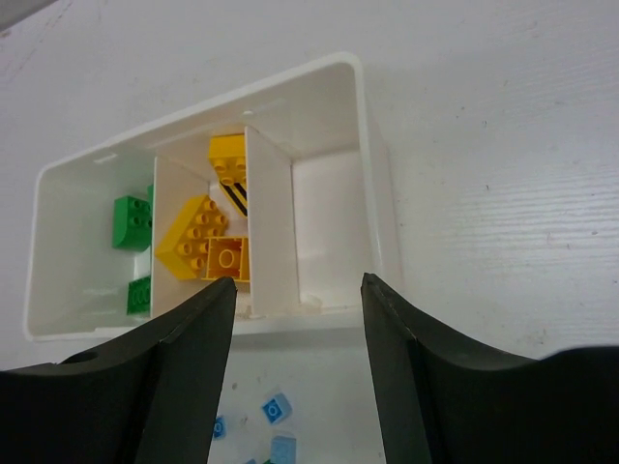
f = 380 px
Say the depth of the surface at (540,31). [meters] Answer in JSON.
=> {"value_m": 0.246}
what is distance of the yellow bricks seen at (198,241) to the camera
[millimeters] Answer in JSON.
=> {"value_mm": 290}
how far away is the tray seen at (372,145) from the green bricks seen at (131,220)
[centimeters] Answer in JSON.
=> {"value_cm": 24.8}
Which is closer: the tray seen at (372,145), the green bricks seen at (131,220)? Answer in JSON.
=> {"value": "tray"}
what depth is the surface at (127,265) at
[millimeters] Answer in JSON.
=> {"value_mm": 371}
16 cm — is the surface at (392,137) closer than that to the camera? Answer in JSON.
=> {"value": false}
